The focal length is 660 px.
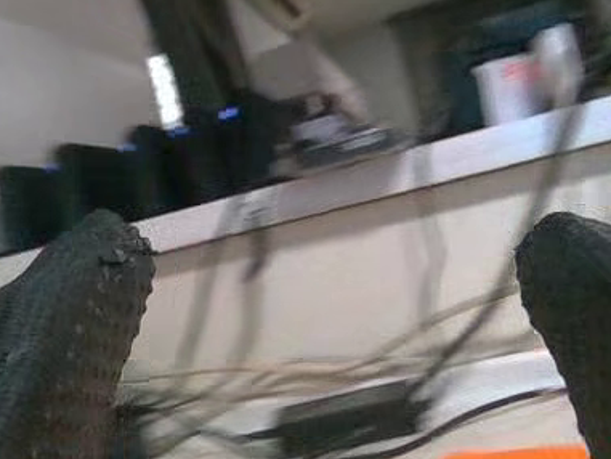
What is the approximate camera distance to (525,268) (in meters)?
0.10

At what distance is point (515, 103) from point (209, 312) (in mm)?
362

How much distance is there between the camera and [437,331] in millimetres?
599

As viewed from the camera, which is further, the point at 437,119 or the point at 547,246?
the point at 437,119

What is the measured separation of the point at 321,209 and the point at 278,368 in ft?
0.54

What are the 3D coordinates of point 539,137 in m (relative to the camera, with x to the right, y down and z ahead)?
(0.197, -0.078, 0.551)

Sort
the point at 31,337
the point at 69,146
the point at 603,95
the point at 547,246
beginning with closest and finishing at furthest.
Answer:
the point at 31,337, the point at 547,246, the point at 603,95, the point at 69,146

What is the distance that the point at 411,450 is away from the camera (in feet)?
1.72

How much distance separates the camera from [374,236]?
2.042 ft

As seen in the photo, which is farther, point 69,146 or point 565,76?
point 69,146

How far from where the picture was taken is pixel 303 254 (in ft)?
2.10

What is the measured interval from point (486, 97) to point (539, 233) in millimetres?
563

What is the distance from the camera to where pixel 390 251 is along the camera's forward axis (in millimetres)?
619

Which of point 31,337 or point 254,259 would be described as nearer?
point 31,337

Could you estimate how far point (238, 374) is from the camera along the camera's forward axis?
0.66m

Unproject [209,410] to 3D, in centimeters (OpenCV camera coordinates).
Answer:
(-9.8, 18.3, 66.2)

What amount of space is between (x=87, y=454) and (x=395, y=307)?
0.55 m

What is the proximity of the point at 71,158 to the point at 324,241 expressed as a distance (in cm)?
32.5

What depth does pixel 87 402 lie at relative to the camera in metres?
0.08

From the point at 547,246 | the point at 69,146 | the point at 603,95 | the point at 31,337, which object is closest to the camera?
the point at 31,337

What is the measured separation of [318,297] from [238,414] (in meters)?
0.14

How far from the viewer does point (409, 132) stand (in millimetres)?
562

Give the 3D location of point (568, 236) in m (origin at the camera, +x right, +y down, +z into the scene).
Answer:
(0.036, 0.001, 0.092)
